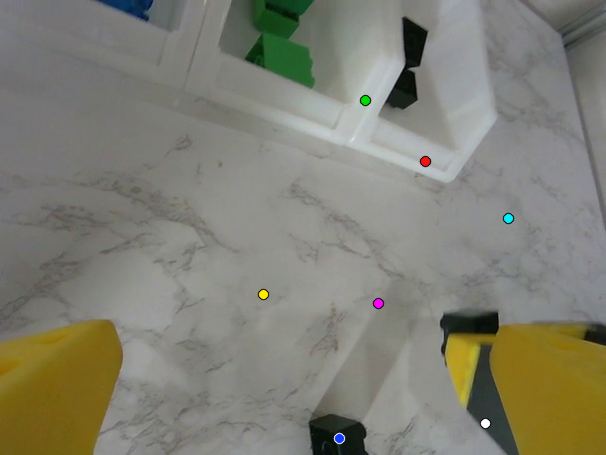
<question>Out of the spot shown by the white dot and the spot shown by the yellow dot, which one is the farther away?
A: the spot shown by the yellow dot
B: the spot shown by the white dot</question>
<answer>A</answer>
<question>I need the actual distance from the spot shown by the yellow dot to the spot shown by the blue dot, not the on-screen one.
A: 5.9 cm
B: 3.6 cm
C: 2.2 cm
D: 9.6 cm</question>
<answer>D</answer>
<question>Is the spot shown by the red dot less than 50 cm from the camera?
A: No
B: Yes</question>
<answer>B</answer>
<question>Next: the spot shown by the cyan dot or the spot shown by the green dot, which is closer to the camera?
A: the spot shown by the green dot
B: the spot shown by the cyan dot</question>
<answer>A</answer>
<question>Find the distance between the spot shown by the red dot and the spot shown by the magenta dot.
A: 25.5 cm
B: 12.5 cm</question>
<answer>B</answer>
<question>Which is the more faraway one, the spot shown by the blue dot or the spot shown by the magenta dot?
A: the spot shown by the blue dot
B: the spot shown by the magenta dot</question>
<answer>B</answer>
